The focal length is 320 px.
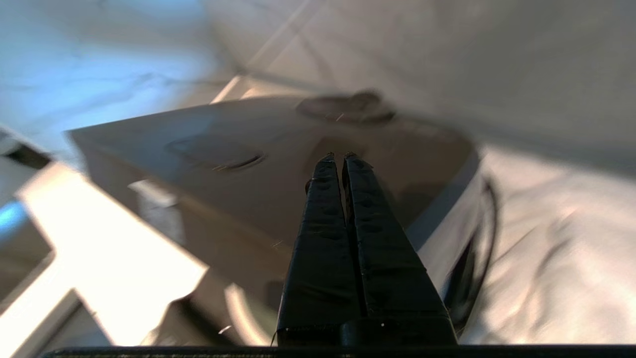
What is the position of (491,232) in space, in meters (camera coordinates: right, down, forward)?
(0.223, 0.067, 0.414)

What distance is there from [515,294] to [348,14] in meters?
0.43

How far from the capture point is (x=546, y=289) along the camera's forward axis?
0.36 meters

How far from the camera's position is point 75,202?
770 mm

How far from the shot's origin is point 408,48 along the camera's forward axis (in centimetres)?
45.3

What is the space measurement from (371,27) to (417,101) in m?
0.14

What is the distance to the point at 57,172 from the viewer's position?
0.86 m

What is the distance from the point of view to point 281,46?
637 mm

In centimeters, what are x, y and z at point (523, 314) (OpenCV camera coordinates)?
(23.0, 15.1, 35.7)

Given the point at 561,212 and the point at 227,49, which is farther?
the point at 227,49

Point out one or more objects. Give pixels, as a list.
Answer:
- round steam vent [348,106]
- oblong push button [216,151]

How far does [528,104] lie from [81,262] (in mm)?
859

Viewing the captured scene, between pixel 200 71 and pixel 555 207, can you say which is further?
pixel 200 71

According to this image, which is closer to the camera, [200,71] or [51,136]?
[51,136]

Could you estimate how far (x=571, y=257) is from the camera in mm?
359

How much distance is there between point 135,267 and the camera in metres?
0.63

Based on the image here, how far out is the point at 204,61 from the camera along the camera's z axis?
740mm

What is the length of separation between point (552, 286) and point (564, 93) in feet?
0.73
